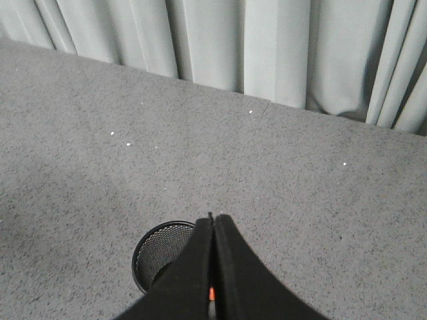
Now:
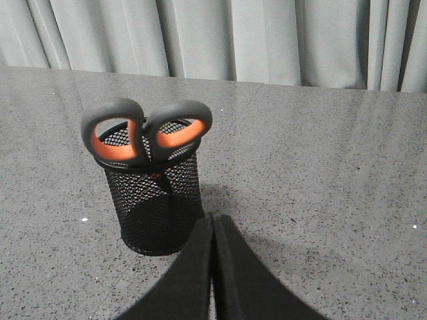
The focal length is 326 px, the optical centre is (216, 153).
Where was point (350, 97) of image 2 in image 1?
[349, 133]
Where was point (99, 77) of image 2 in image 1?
[108, 72]
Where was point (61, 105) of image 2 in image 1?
[76, 117]
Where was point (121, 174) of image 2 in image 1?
hidden
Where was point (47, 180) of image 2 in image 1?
[82, 227]
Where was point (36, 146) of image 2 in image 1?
[64, 179]
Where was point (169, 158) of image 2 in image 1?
hidden
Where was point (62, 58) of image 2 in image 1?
[67, 41]
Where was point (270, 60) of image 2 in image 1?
[278, 83]
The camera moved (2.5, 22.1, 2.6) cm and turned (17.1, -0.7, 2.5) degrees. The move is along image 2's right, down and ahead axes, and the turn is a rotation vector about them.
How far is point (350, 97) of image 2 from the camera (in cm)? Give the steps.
Same point in image 1: (349, 133)
Lens distortion: small
With the camera's turn undone = (349, 133) rotated by (-17.1, 0.7, -2.5) degrees = (358, 226)
Shift in y = 226 - 97 = 129 px
Pixels from centre = 226 - 153 = 73 px
Depth = (focal length * move down - pixels from centre * move ahead) / shift = (326 * 22.1 - 73 * 2.6) / 129 = (7204.6 - 189.8) / 129 = 7014.8 / 129 = 54.4 cm
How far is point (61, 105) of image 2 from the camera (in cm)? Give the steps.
Same point in image 1: (76, 117)
Lens distortion: small
With the camera's turn undone = (76, 117) rotated by (-17.1, 0.7, -2.5) degrees = (79, 221)
Shift in y = 221 - 105 = 116 px
Pixels from centre = 221 - 153 = 68 px
Depth = (focal length * move down - pixels from centre * move ahead) / shift = (326 * 22.1 - 68 * 2.6) / 116 = (7204.6 - 176.8) / 116 = 7027.8 / 116 = 60.6 cm
